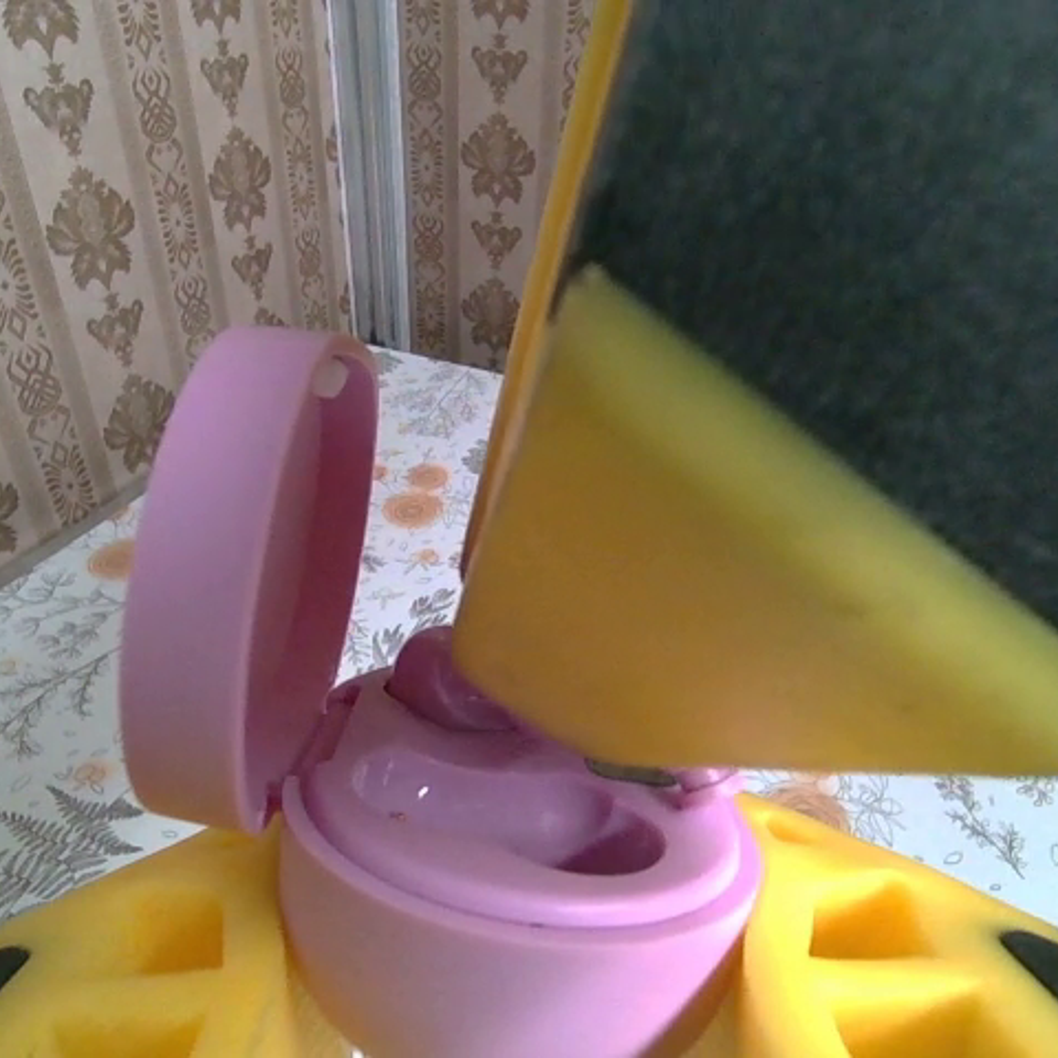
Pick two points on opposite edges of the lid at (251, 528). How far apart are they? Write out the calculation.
Actual size ≈ 3.9 cm
Edge pixels: (203, 821), (284, 332)
Size in the image = √((284 − 203)² + (821 − 332)²) = 496 px
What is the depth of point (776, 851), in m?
0.075
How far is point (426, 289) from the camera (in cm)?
81.0
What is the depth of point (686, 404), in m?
0.034
